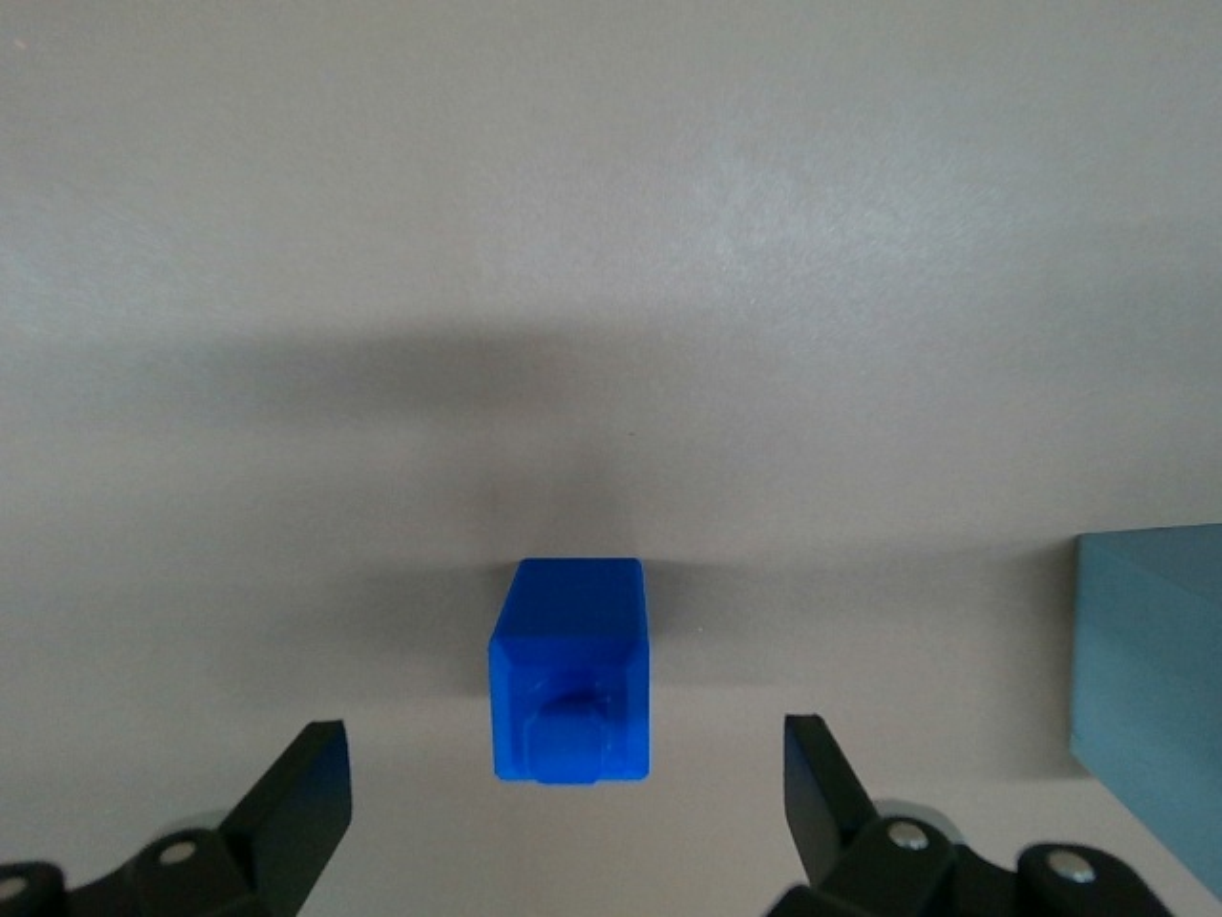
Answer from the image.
<question>I want to know how far the blue block near 1148,640 is from the camera. Reply in plain English.</question>
<answer>The camera sees the blue block near 1148,640 at a depth of 23.2 centimeters.</answer>
<question>Looking at the small bright-blue plastic block near 569,639, how wide is it? Reply in plain English.</question>
<answer>The breadth of the small bright-blue plastic block near 569,639 is about 4.5 centimeters.</answer>
